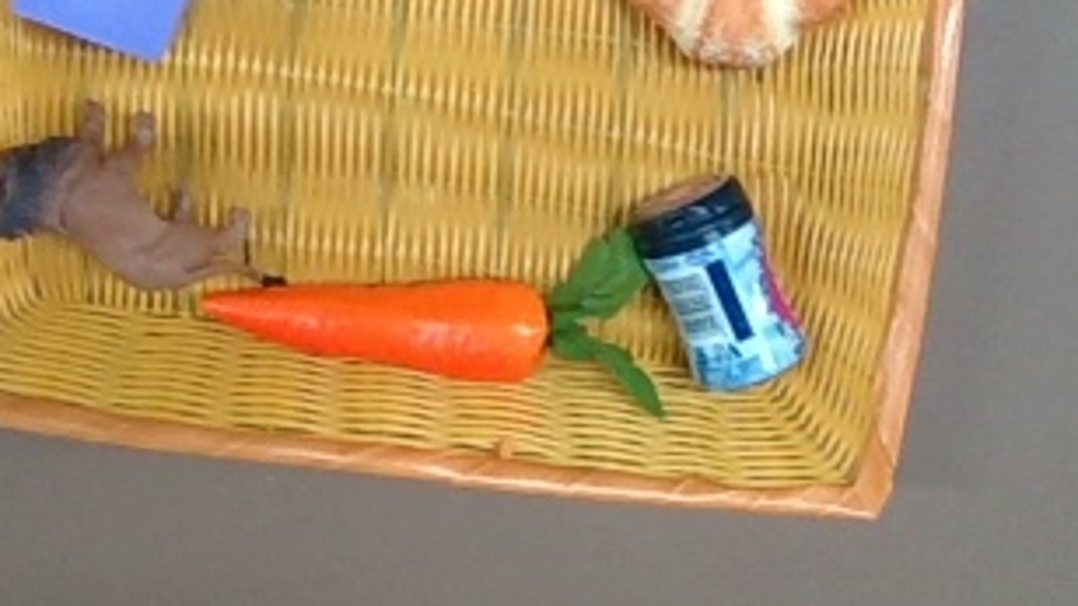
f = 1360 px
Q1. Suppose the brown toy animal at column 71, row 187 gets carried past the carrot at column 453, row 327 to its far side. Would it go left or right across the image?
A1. right

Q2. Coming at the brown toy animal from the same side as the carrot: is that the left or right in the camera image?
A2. right

